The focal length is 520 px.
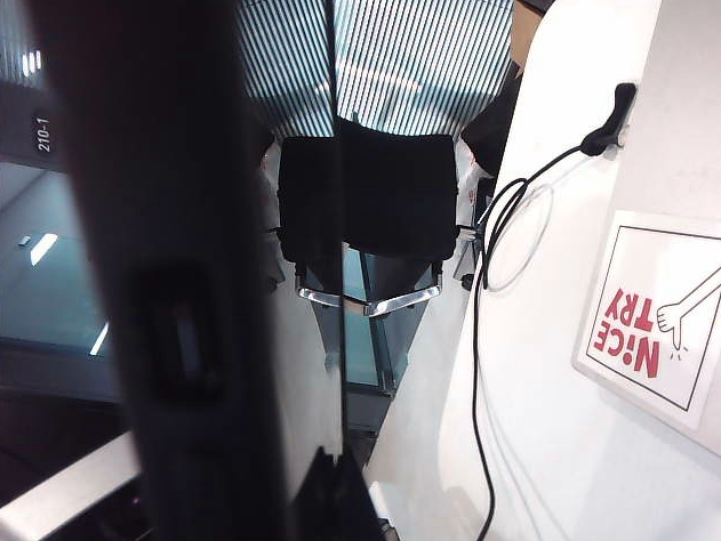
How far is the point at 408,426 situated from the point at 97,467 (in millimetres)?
2366

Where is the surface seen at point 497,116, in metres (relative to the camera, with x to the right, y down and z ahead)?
(0.472, -0.529, 1.784)

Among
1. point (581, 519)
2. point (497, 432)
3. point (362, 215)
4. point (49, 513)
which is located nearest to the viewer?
point (49, 513)

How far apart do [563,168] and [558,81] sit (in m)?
0.084

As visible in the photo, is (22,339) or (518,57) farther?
(22,339)

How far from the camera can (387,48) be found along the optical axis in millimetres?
2042

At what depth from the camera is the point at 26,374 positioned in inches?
113.10

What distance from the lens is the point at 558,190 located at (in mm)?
395

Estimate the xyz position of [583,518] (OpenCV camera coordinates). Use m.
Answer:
(0.132, 0.147, 0.308)

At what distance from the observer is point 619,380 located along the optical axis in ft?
0.892

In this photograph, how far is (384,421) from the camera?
9.211ft

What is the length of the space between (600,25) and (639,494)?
318 millimetres

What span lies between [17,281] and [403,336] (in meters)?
2.246

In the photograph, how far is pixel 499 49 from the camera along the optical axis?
6.583 feet

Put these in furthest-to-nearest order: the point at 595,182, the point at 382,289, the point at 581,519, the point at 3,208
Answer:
the point at 3,208 → the point at 382,289 → the point at 595,182 → the point at 581,519

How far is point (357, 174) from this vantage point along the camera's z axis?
1.534 metres

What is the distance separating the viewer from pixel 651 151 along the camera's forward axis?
0.276 metres

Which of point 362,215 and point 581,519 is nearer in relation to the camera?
point 581,519

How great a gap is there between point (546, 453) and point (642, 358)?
0.124 metres

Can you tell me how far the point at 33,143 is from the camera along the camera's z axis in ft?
7.919

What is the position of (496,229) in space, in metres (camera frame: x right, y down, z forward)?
(0.125, -0.037, 0.477)

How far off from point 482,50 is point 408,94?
0.325 metres

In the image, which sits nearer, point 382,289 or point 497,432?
point 497,432
